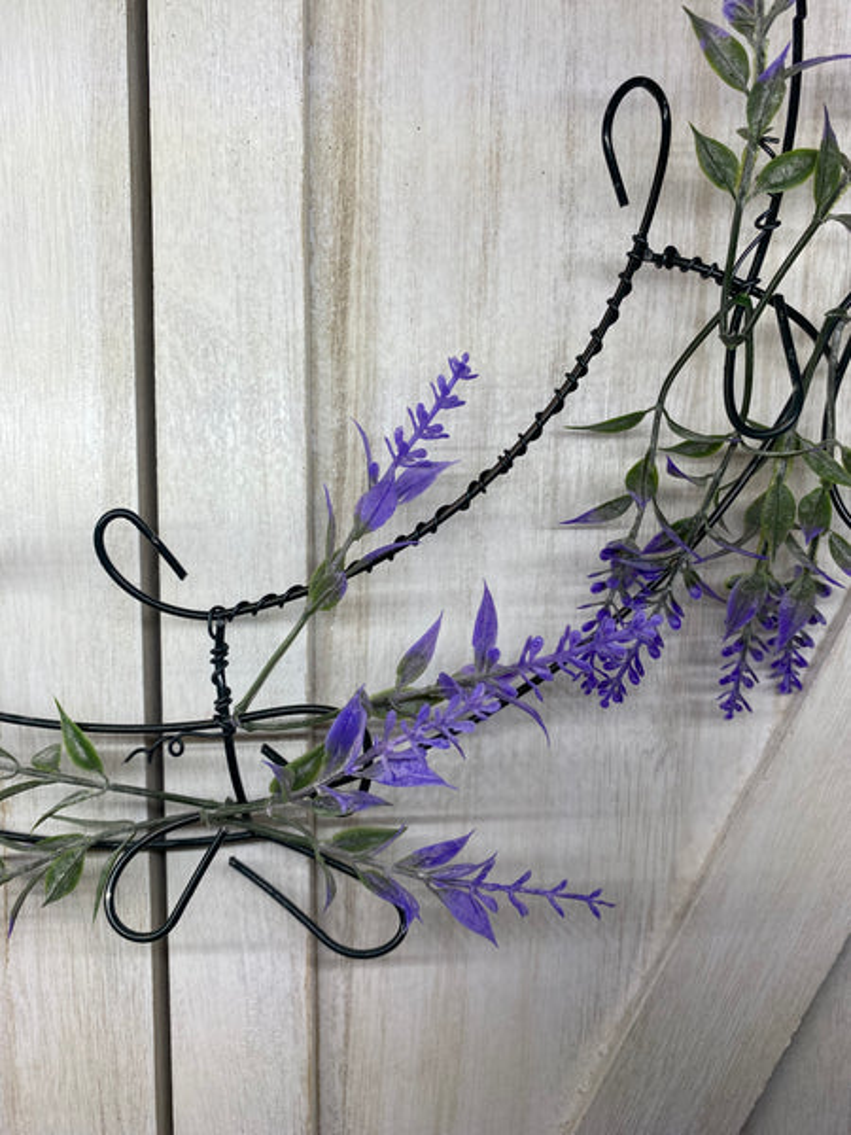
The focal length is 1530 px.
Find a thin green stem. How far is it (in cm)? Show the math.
Position in the image: (275, 661)
Edge pixels: (235, 715), (314, 604)
Size in the image = √((314 − 235)² + (715 − 604)²) = 136 px
Actual size ≈ 4.6 cm
Distance = focal length × actual size ÷ size in the image = 1530 × 4.6 ÷ 136 = 51.7 cm
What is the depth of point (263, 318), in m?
0.537
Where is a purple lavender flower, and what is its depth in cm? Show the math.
Position in the image: (479, 886)
Edge pixels: (394, 865), (600, 914)
Size in the image = √((600 − 394)² + (914 − 865)²) = 212 px
Actual size ≈ 7.2 cm
Distance = focal length × actual size ÷ size in the image = 1530 × 7.2 ÷ 212 = 52.0 cm
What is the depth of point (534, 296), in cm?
55.0
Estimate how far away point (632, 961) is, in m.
0.599
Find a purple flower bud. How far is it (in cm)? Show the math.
Position in the image: (347, 734)
Edge pixels: (333, 770), (362, 691)
Size in the image = √((362 − 333)² + (770 − 691)²) = 84 px
Actual size ≈ 2.6 cm
Distance = focal length × actual size ÷ size in the image = 1530 × 2.6 ÷ 84 = 47.4 cm
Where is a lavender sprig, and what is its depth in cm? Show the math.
Position in the image: (375, 506)
Edge pixels: (239, 714), (466, 354)
Size in the image = √((466 − 239)² + (714 − 354)²) = 426 px
Actual size ≈ 14.0 cm
Distance = focal length × actual size ÷ size in the image = 1530 × 14.0 ÷ 426 = 50.3 cm
